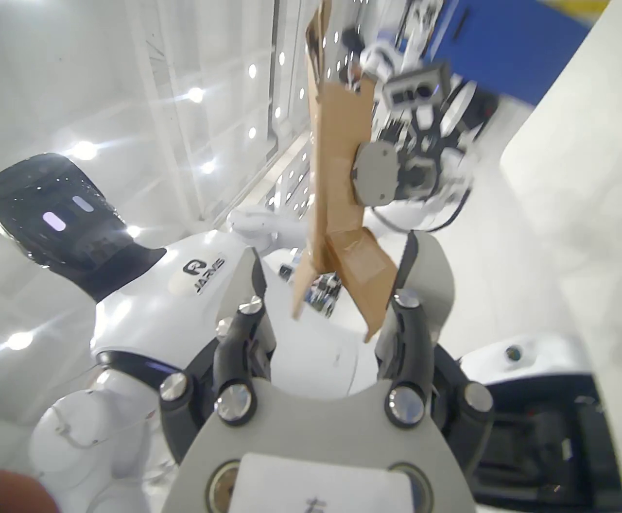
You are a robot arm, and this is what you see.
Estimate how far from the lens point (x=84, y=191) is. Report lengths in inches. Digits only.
15.2

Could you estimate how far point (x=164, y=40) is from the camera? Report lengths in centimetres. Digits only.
378.1

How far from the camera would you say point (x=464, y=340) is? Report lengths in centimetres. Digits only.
143.2

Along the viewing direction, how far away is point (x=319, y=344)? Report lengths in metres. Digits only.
0.446

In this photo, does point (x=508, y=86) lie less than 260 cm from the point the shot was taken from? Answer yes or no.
yes

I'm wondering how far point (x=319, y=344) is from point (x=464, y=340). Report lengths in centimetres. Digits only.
139.0

